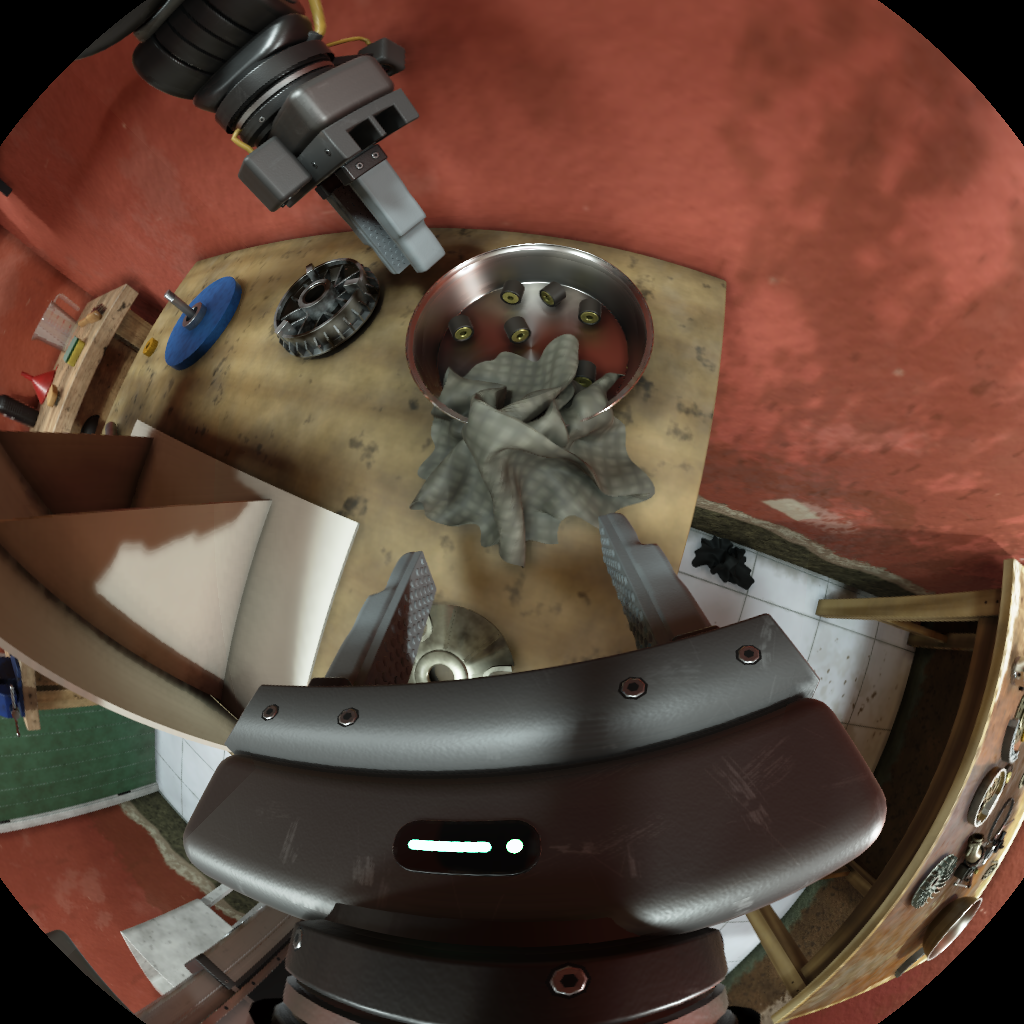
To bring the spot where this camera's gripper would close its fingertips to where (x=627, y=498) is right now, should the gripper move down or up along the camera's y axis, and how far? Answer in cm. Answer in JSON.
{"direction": "up", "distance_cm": 2.5}

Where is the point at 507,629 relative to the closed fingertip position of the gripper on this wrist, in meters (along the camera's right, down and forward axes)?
(-0.003, 0.050, 0.058)

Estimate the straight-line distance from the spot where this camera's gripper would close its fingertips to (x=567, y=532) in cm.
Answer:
7.2

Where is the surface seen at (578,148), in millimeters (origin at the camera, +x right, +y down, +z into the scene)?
(47, -255, 176)

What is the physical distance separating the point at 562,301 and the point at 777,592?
1.08 metres

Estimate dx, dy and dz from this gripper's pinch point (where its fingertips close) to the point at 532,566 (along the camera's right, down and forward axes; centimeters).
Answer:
(1.1, 1.4, 6.4)

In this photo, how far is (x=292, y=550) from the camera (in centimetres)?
23.6

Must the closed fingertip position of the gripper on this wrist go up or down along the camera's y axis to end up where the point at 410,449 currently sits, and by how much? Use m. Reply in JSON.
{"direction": "up", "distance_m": 0.058}

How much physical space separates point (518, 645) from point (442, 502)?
0.307 ft

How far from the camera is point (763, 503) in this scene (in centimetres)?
63.7

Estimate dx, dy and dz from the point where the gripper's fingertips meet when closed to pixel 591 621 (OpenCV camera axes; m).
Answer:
(0.044, 0.044, 0.053)

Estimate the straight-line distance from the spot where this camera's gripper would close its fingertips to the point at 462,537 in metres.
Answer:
0.08

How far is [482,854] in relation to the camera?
0.03 m

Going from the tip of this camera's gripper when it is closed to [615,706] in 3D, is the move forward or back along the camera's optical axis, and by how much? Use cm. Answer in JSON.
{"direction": "back", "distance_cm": 10.1}

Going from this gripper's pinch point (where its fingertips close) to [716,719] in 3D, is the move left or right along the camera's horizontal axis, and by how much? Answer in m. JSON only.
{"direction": "right", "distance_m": 0.029}

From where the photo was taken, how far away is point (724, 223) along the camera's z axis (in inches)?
7.53

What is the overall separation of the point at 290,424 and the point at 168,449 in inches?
7.55

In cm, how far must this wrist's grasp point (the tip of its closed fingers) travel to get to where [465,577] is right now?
7.6

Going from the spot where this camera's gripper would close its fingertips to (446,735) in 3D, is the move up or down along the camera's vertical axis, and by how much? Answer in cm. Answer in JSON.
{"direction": "down", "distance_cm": 1.8}

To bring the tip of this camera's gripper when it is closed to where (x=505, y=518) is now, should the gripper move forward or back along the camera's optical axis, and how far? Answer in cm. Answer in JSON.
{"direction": "forward", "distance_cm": 3.7}
